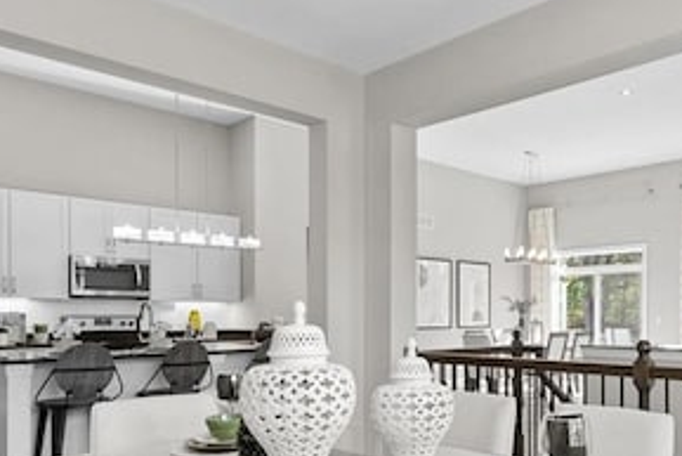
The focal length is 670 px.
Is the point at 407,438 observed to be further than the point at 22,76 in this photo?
No

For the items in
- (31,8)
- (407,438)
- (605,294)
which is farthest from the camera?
(605,294)

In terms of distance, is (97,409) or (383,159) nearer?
(97,409)

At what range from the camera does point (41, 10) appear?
320 cm

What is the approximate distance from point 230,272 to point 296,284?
2.45 ft

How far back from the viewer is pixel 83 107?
7691 mm

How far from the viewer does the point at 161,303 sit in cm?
776

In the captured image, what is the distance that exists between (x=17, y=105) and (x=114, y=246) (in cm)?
153

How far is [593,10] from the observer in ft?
9.49

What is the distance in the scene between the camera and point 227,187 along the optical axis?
8.47m

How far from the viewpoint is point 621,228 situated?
846 cm

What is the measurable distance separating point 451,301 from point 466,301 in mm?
271

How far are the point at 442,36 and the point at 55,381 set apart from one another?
346cm

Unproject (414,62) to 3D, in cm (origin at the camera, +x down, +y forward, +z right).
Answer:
(-90, 385, 44)

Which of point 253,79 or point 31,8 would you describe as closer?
point 31,8

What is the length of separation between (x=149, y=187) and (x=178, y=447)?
5791mm

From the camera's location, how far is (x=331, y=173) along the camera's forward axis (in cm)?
401

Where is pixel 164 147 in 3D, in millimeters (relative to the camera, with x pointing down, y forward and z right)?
(-815, 8124, -1823)

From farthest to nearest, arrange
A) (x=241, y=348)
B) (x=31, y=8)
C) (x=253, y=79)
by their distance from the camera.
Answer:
(x=241, y=348) > (x=253, y=79) > (x=31, y=8)

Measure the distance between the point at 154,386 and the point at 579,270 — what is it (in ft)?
19.4

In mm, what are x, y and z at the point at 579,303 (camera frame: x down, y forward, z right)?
(1067, 9048, 3406)

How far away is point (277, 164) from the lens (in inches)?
319

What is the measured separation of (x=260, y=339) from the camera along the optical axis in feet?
22.5
